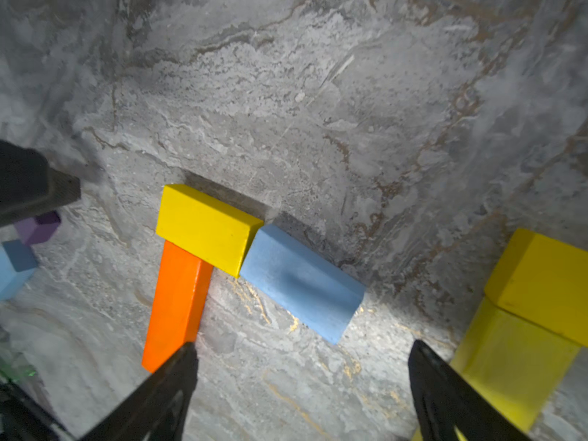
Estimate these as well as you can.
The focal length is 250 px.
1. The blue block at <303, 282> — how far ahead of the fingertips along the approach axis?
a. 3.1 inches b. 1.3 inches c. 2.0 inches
b.
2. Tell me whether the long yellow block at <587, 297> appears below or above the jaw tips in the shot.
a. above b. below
a.
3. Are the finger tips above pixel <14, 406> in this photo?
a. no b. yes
b.
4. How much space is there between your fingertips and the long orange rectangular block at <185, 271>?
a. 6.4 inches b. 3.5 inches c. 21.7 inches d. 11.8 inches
b.
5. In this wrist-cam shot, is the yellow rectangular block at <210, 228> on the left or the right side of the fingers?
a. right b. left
b.
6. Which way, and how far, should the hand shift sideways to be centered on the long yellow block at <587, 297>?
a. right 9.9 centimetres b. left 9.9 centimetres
a.
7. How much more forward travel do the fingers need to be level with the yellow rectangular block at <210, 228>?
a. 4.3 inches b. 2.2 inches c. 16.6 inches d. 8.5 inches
b.
